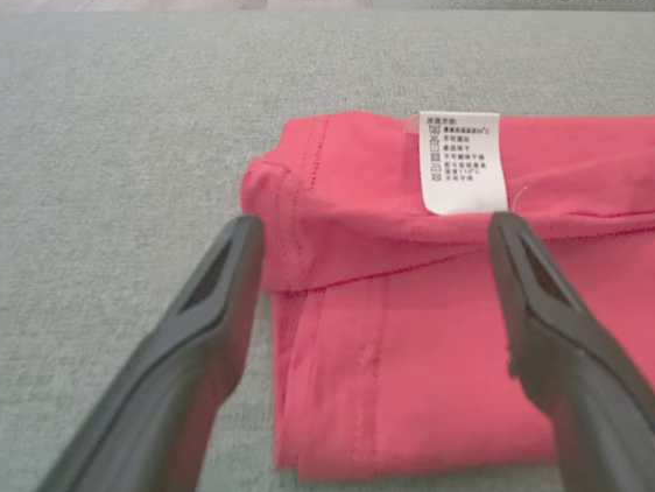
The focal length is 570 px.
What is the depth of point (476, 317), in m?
0.164
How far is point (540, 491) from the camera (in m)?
0.134
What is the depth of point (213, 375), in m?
0.078
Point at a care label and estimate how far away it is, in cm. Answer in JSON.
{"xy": [460, 162], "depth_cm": 18.1}
